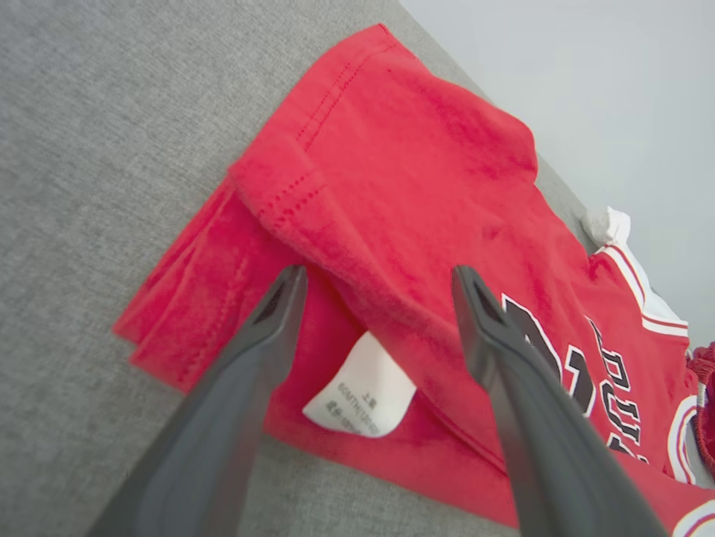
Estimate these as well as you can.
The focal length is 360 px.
Give the depth of the small white label at pixel (359, 391) relative to the camera. -> Somewhere near 9.9 cm.
Would the small white label at pixel (359, 391) make it through a 5 cm-wide passage? -> Yes.
